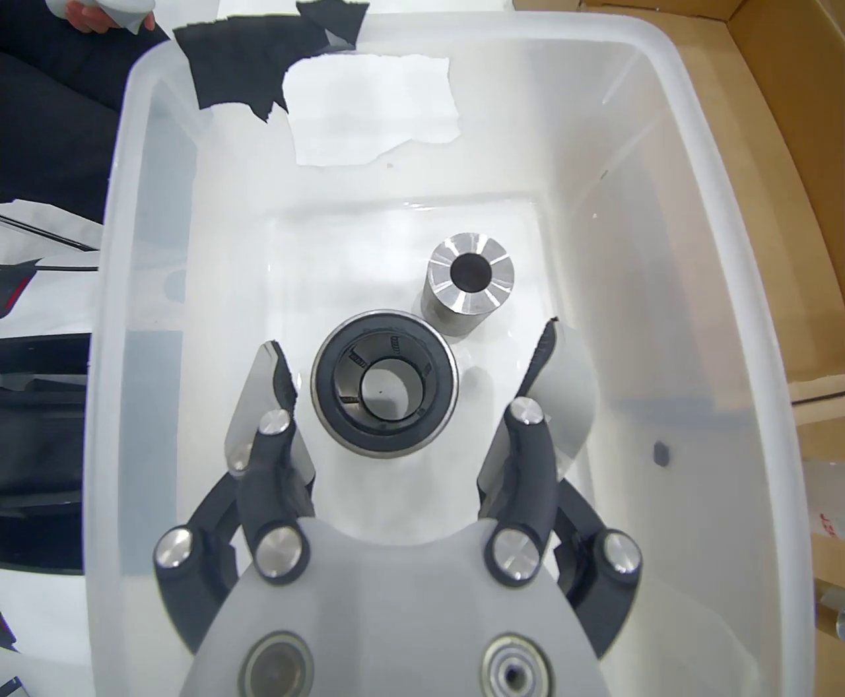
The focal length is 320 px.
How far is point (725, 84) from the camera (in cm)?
22.0
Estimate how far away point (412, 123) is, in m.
0.138
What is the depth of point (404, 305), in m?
0.184
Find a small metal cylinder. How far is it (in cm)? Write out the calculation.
Pixel: (471, 280)
Edges: (433, 252), (492, 311)
Apparent size = √((492 - 433)² + (311 - 252)²) = 83 px
Actual size ≈ 3.6 cm
Depth = focal length × actual size / apparent size = 320 × 3.6 / 83 = 13.9 cm
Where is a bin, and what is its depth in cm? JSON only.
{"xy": [700, 137], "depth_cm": 9.6}
